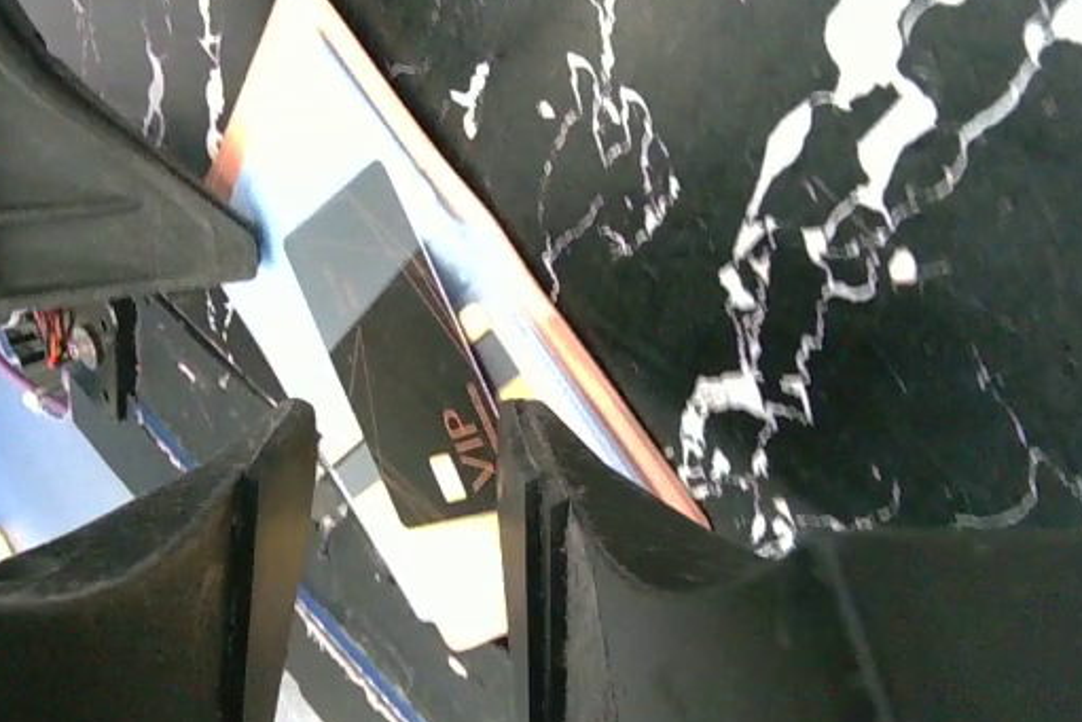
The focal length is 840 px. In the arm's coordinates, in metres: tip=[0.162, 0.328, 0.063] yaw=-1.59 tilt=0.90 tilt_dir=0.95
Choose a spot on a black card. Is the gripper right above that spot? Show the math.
Black card: pixel (422, 407)
Spot straight below the gripper: (538, 348)
Offset right in the picture ~ -0.033 m
Offset up in the picture ~ -0.028 m
Picture right, in the arm's axes = (cos(yaw), sin(yaw)) = (cos(-1.59), sin(-1.59)) = (-0.019, -1.000)
Picture up, in the arm's axes = (-sin(yaw), cos(yaw)) = (1.000, -0.019)
Move = offset right * picture right + offset up * picture up = -0.033 * (-0.019, -1.000) + (-0.028) * (1.000, -0.019) = (-0.027, 0.034) m
Goal = tip + move = (0.162, 0.328) + (-0.027, 0.034) = (0.135, 0.362) m
Length of the move = sqrt((-0.027)**2 + 0.034**2) = 0.043 m
Lined up (within 0.02 m)? 0.043 >= 0.02, so no
